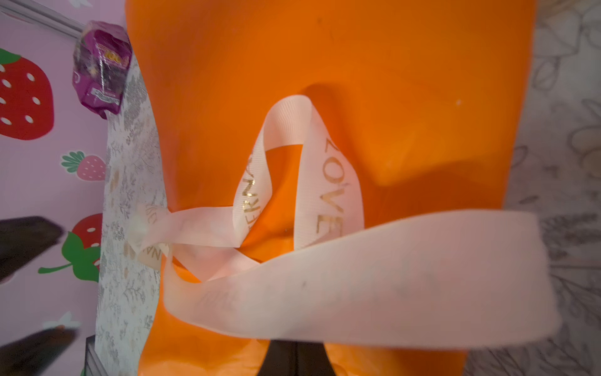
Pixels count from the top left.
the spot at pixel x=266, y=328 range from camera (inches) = 3
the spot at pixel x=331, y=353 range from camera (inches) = 4
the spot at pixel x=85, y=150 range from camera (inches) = 22
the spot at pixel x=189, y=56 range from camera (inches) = 6
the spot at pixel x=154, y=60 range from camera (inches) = 7
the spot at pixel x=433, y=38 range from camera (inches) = 3
